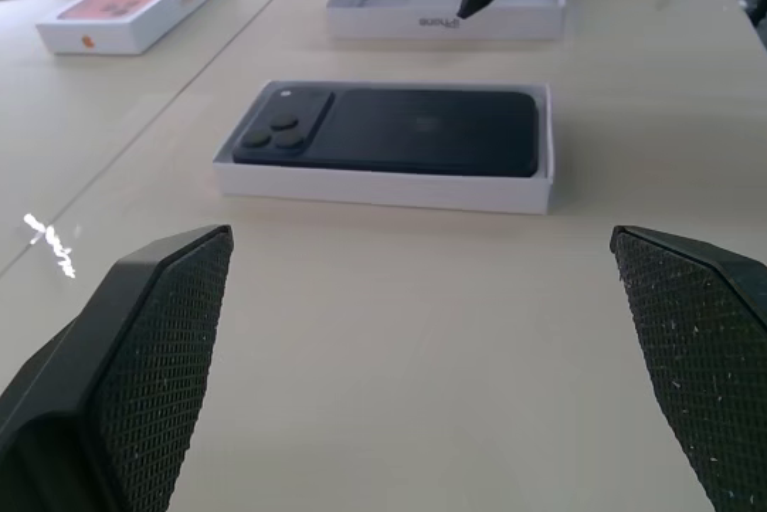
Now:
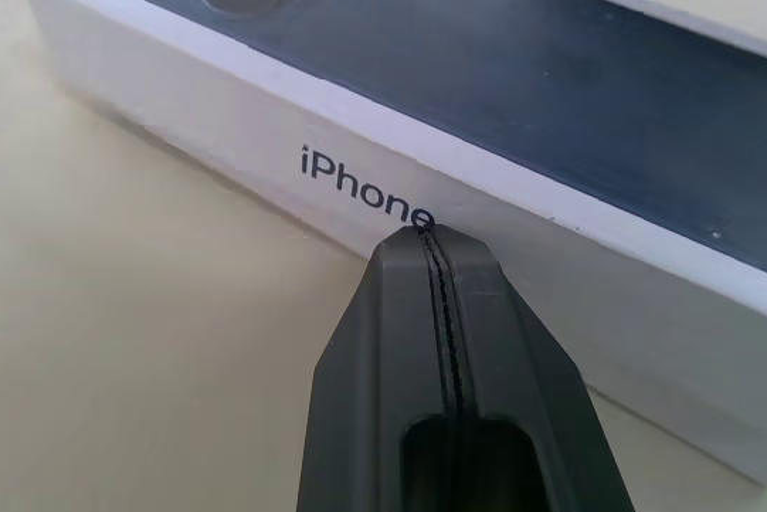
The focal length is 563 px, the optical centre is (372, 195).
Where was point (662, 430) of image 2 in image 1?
[499, 207]
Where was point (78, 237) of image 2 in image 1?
[248, 234]
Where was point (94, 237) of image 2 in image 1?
[254, 231]
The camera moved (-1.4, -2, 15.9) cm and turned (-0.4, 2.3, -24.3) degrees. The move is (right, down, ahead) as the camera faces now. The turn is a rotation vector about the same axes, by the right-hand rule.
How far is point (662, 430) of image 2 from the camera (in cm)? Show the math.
Match in image 1: (499, 207)
Lens distortion: small
Without the rotation = (499, 207) rotated by (0.4, -2.3, 24.3) degrees = (461, 249)
Disparity in x = 461 - 662 = -201 px
Pixels from centre = 461 - 372 = 89 px
Depth = (focal length × move right - pixels from centre × move ahead) / disparity = (563 × (-1.4) - 89 × 15.9) / (-201) = (-788.2 - 1415.1) / (-201) = -2203.3 / (-201) = 11.0 cm
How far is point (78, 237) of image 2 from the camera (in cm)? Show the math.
Match in image 1: (248, 234)
Lens distortion: small
Without the rotation = (248, 234) rotated by (0.4, -2.3, 24.3) degrees = (220, 171)
Disparity in x = 220 - 78 = 142 px
Pixels from centre = 220 - 372 = -152 px
Depth = (focal length × move right - pixels from centre × move ahead) / disparity = (563 × (-1.4) - (-152) × 15.9) / 142 = (-788.2 - (-2416.8)) / 142 = 1628.6 / 142 = 11.5 cm
